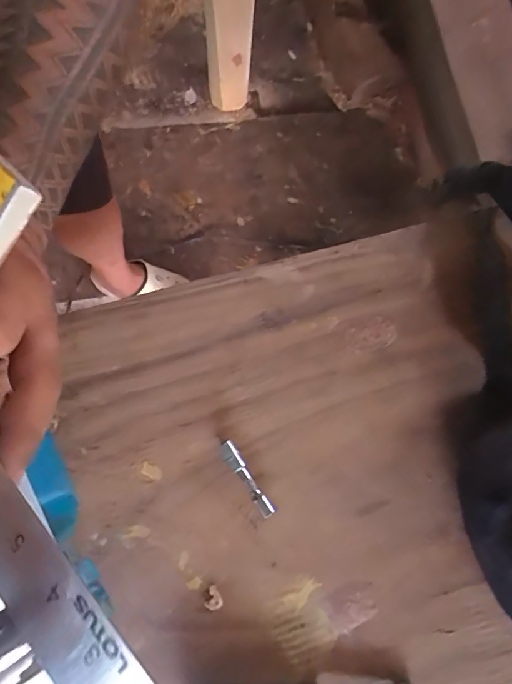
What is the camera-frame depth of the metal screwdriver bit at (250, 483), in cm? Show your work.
Edges: (222, 441), (272, 515)
True span across the view ≈ 6.6 cm
Apparent span = sqrt((272 - 222)^2 + (515 - 441)^2) = 89 px
Focal length ≈ 440 px
Distance = focal length * true span / apparent span = 440 * 6.6 / 89 = 32.6 cm
